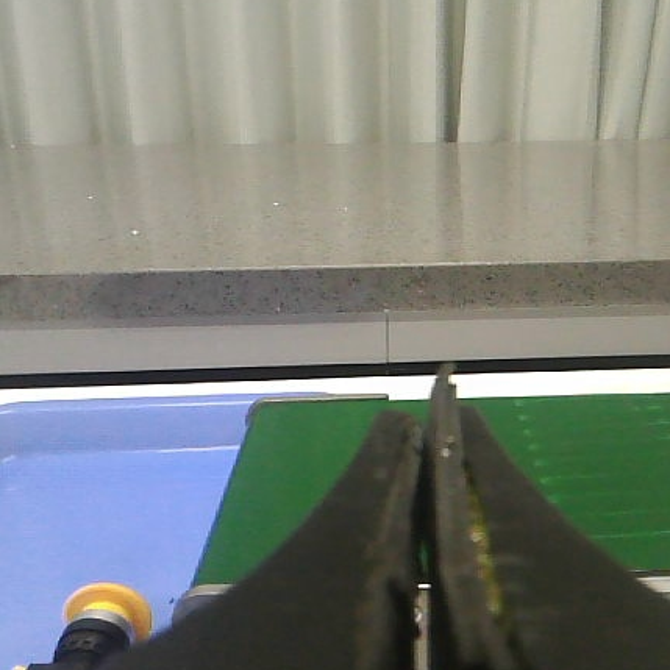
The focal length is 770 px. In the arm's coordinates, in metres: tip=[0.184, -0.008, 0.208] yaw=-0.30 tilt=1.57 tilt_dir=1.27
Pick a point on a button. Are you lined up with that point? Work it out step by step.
Button: pixel (100, 622)
Spot straight below the gripper: below the picture
Error right in the picture: about -0.131 m
Error up in the picture: about 0.162 m
Picture right, in the arm's axes = (cos(yaw), sin(yaw)) = (cos(-0.30), sin(-0.30)) = (0.955, -0.296)
Picture up, in the arm's axes = (-sin(yaw), cos(yaw)) = (0.296, 0.955)
Move = error right * picture right + error up * picture up = -0.131 * (0.955, -0.296) + 0.162 * (0.296, 0.955) = (-0.077, 0.193) m
Target = tip + move = (0.184, -0.008) + (-0.077, 0.193) = (0.107, 0.185) m
Length of the move = sqrt((-0.077)^2 + 0.193^2) = 0.208 m
Lined up (within 0.02 m)? 0.208 >= 0.02, so no
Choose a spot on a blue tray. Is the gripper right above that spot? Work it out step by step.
Blue tray: pixel (17, 520)
Spot straight below the gripper: below the picture
Error right in the picture: about -0.221 m
Error up in the picture: about 0.270 m
Picture right, in the arm's axes = (cos(yaw), sin(yaw)) = (cos(-0.30), sin(-0.30)) = (0.955, -0.296)
Picture up, in the arm's axes = (-sin(yaw), cos(yaw)) = (0.296, 0.955)
Move = error right * picture right + error up * picture up = -0.221 * (0.955, -0.296) + 0.270 * (0.296, 0.955) = (-0.131, 0.323) m
Target = tip + move = (0.184, -0.008) + (-0.131, 0.323) = (0.053, 0.315) m
Length of the move = sqrt((-0.131)^2 + 0.323^2) = 0.349 m
Lined up (within 0.02 m)? 0.349 >= 0.02, so no
